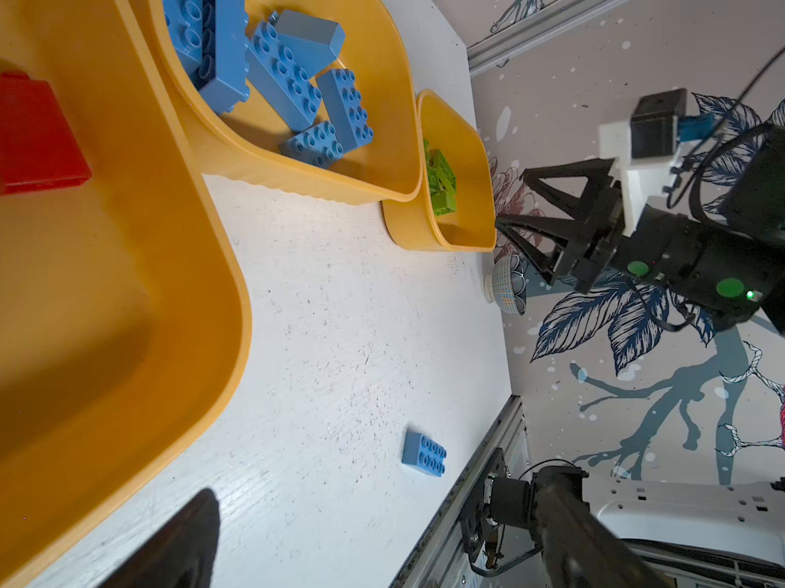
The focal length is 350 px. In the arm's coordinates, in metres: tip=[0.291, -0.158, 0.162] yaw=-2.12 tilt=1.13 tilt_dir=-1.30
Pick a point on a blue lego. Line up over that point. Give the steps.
Blue lego: at (279, 79)
Going straight down, the gripper lands at: (131, 457)
Gap right in the picture ≈ 0.047 m
Gap up in the picture ≈ 0.239 m
Picture right, in the arm's axes = (cos(yaw), sin(yaw)) = (cos(-2.12), sin(-2.12)) = (-0.522, -0.853)
Picture up, in the arm's axes = (-sin(yaw), cos(yaw)) = (0.853, -0.522)
Move = gap right · picture right + gap up · picture up = 0.047 · (-0.522, -0.853) + 0.239 · (0.853, -0.522) = (0.179, -0.165) m
Goal = tip + move = (0.291, -0.158) + (0.179, -0.165) = (0.470, -0.323) m
Distance to move = √(0.179² + (-0.165)²) = 0.243 m
Lined up to begin with (within 0.02 m)? 0.243 ≥ 0.02, so no
